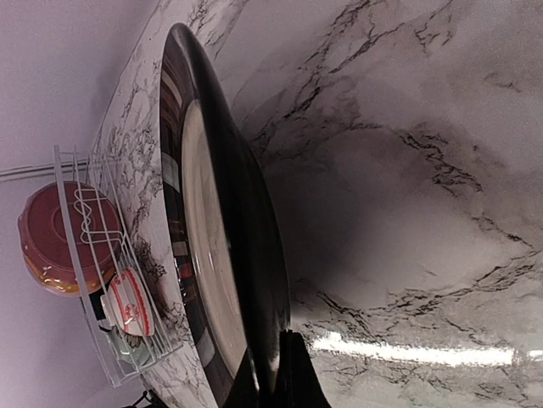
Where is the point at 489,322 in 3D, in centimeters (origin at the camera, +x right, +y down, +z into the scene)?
(9.9, 5.3, 9.5)

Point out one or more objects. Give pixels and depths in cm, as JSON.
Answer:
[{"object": "rack", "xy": [93, 280], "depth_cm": 39.6}]

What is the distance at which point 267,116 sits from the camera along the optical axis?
18.0 centimetres

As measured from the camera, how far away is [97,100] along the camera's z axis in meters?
0.517

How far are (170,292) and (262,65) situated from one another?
307 mm

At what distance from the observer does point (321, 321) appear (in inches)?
6.77

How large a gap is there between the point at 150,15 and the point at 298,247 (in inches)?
13.51

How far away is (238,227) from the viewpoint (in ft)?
0.201

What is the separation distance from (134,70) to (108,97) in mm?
201

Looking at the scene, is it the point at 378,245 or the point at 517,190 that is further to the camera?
the point at 378,245

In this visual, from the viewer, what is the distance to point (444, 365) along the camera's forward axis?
0.367ft

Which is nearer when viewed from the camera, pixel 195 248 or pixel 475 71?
pixel 475 71

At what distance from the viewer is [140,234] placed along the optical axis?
42.4 cm

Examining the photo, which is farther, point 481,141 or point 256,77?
point 256,77

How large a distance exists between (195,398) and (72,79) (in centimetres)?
59.0

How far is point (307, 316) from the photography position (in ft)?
0.591

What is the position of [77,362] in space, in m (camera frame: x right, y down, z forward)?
(-0.585, 0.501, 0.688)

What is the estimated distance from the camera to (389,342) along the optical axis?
0.446ft
